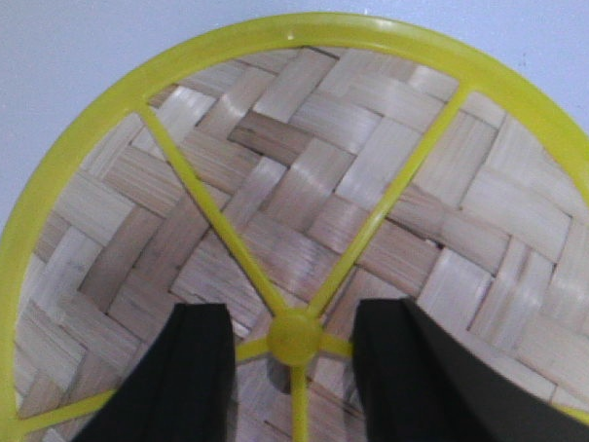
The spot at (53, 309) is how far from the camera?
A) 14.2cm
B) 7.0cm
A
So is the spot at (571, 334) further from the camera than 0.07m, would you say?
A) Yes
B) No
A
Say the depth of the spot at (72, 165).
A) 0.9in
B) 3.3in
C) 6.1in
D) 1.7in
C
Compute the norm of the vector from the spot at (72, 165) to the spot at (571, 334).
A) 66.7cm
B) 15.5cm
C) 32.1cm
B
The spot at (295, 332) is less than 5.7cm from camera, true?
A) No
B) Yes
A
